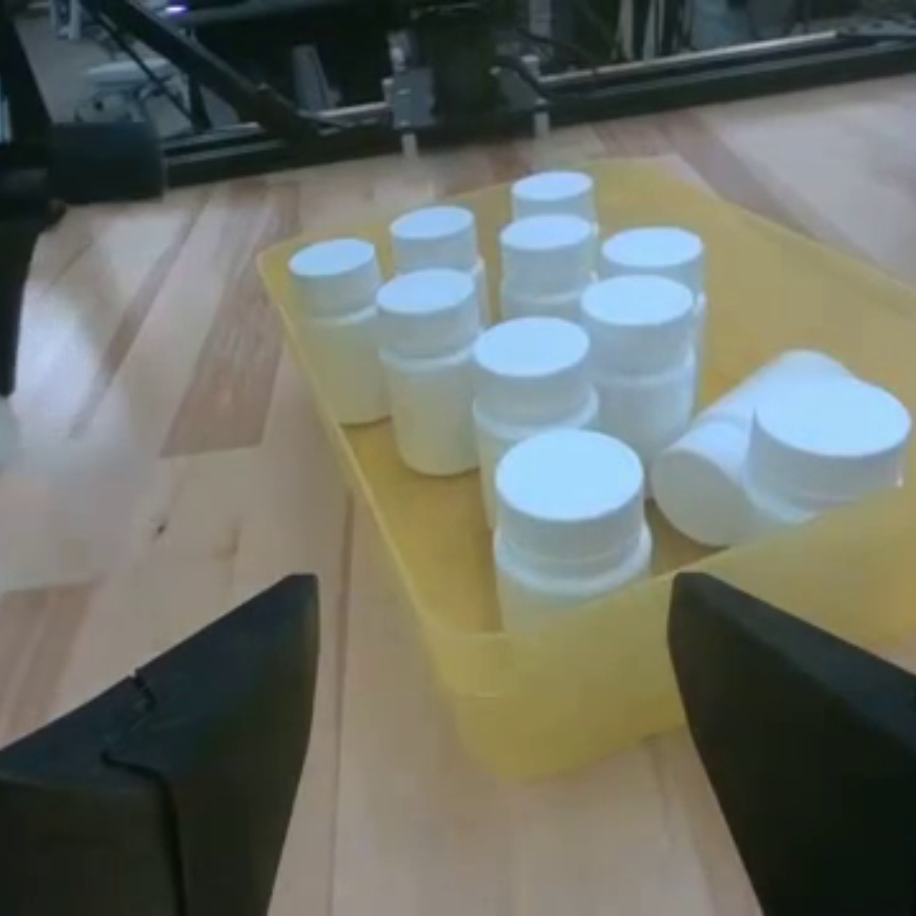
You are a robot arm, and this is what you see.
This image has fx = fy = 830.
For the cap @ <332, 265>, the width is 33 millimeters.
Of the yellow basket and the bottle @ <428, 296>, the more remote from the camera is the bottle.
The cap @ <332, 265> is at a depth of 327 millimeters.
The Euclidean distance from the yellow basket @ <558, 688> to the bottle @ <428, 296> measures 152 millimeters.
